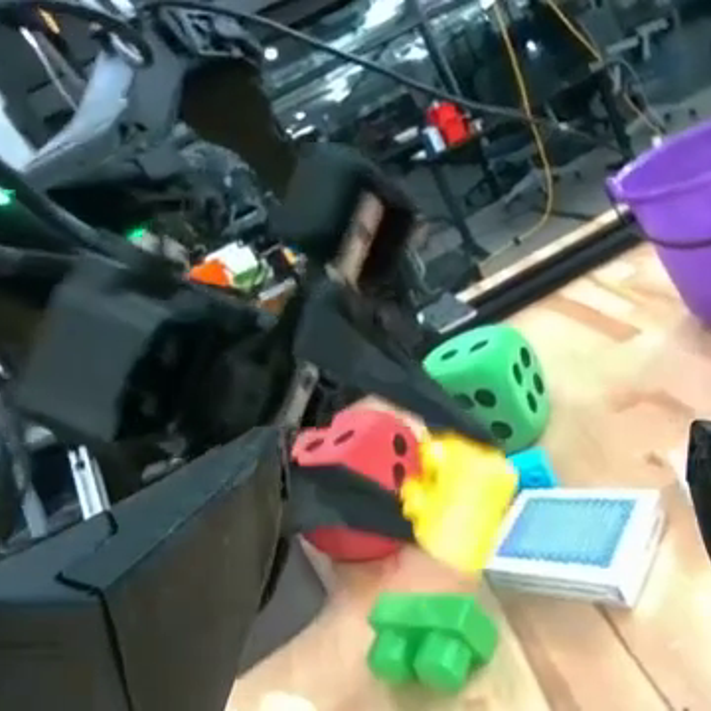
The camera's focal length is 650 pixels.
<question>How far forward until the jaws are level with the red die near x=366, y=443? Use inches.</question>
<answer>11.5 inches</answer>
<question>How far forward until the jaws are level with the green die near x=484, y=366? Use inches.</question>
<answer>13.2 inches</answer>
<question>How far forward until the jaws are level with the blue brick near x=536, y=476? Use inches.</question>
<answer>10.0 inches</answer>
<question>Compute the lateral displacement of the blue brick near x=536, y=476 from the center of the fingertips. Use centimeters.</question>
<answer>right by 5.0 centimeters</answer>
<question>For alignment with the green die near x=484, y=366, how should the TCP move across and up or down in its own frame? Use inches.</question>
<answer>right by 0.9 inches, down by 4.7 inches</answer>
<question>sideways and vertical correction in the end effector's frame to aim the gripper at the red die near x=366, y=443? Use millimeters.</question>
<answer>left by 60 millimeters, down by 159 millimeters</answer>
